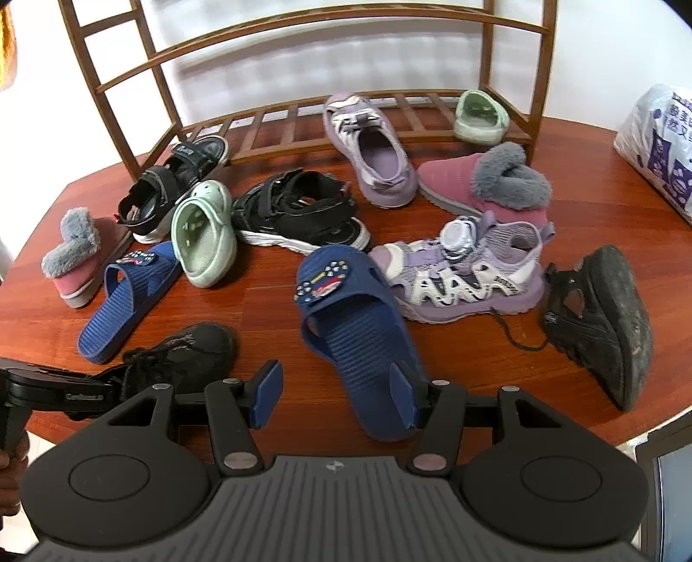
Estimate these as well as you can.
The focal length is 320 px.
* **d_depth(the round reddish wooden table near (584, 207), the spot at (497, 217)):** 2.1 inches
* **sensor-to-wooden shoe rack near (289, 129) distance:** 19.4 inches
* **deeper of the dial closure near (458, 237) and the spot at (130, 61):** the spot at (130, 61)
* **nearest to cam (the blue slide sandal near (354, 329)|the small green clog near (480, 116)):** the blue slide sandal
